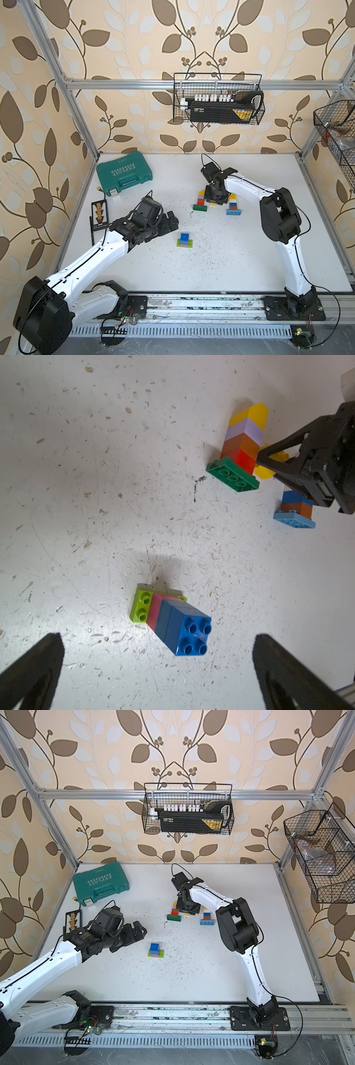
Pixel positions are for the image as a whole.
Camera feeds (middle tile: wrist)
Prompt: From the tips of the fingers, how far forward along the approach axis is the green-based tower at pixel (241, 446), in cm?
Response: 19.0 cm.

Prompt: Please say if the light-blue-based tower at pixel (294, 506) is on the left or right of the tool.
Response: Right.

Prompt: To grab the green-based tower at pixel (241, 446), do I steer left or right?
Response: Right.

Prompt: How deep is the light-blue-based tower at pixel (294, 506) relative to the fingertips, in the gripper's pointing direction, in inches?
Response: 9.0 in.

